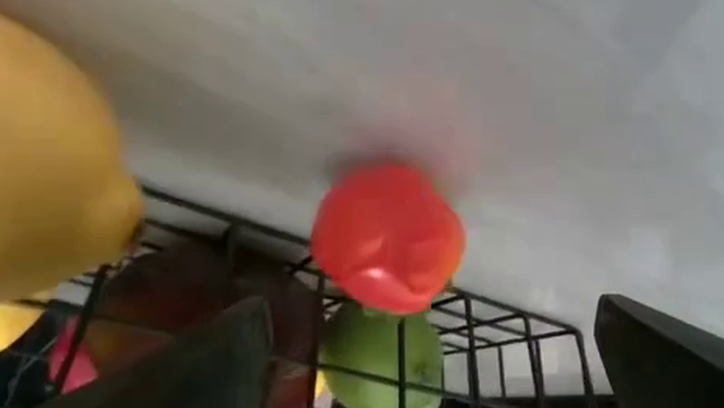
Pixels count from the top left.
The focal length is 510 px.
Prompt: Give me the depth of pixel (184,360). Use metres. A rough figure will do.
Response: I'd say 0.08 m.

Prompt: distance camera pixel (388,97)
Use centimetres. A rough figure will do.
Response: Close to 10 cm.

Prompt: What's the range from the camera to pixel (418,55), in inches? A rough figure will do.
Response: 4 in or so.

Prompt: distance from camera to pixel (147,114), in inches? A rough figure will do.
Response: Looks like 5 in.

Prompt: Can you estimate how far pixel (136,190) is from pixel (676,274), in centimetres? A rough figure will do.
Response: Best guess: 15 cm.

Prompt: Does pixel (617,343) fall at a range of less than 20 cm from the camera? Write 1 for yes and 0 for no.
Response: 1

